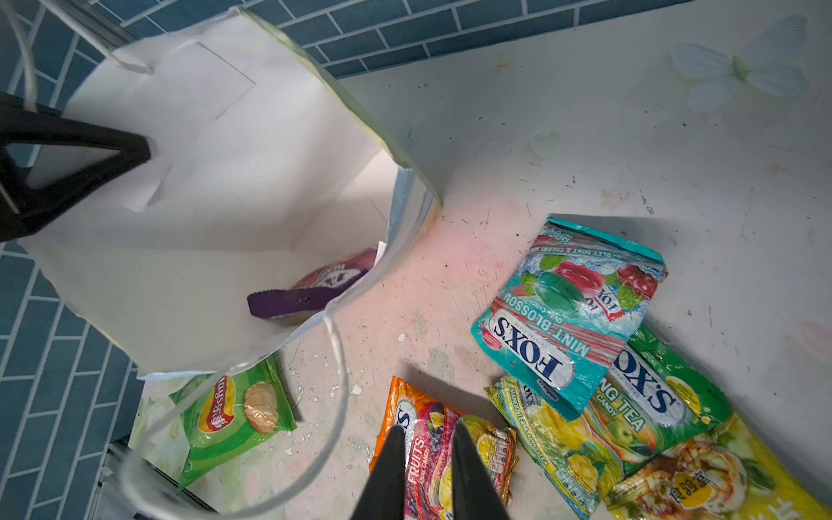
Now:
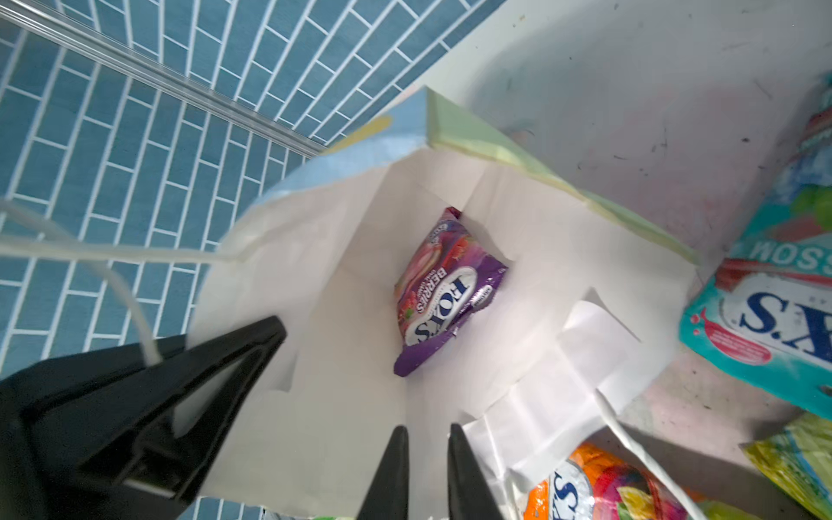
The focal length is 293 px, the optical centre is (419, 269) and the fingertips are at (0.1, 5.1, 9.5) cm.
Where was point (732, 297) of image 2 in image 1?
[494, 317]
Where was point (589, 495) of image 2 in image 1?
[415, 418]
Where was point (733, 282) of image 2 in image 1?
[496, 309]
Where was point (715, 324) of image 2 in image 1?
[486, 329]
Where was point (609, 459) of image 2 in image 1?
[428, 399]
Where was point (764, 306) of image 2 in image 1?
[502, 324]
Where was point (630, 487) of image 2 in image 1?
[435, 412]
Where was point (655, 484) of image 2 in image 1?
[447, 409]
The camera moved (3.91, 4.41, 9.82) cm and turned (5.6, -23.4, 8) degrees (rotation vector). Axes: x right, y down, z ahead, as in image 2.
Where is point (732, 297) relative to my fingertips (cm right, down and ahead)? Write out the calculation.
Same point in image 1: (494, 317)
Lens distortion: small
Without the rotation = (494, 317) rotated by (-5.6, 23.4, -8) degrees = (660, 339)
Shift in x = 660 - 732 = -72 px
Pixels from centre = 660 - 419 = 241 px
Depth = (focal length * move right - pixels from centre * move ahead) / shift = (293 * 3.91 - 241 * 9.82) / (-72) = (1145.63 - 2366.62) / (-72) = -1220.99 / (-72) = 17.0 cm
Right of the camera: about 18.2 cm
Down from the camera: about 1.4 cm
Offset = (right, down, depth) - fingertips = (18.2, 1.4, 17.0) - (0.1, 5.1, 9.5) = (18.1, -3.7, 7.5) cm
Would closing now pinch that exact spot? no
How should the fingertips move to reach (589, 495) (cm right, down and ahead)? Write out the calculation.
Same point in image 1: (415, 418)
Lens distortion: small, but non-square pixels can throw off triangulation
Estimated depth: about 17.3 cm
Right of the camera: about 10.1 cm
Down from the camera: about 12.5 cm
Offset = (right, down, depth) - fingertips = (10.1, 12.5, 17.3) - (0.1, 5.1, 9.5) = (10.0, 7.4, 7.8) cm
Would closing now pinch that exact spot? no
